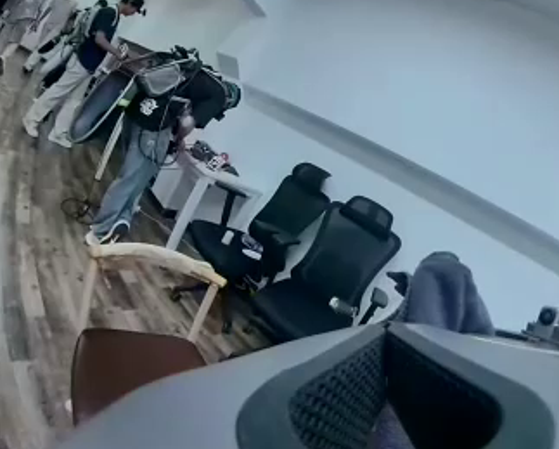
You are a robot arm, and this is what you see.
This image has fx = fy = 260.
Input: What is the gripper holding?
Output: The gripper doesn't appear to be holding anything.
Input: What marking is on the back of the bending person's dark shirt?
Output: There is a white printed design on the dark shirt.
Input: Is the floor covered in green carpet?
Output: No, the floor has brown wood-look planks, not green carpet.
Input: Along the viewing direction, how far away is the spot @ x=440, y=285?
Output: about 15 centimetres
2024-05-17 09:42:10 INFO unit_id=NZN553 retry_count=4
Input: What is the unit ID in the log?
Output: The unit ID is NZN553.
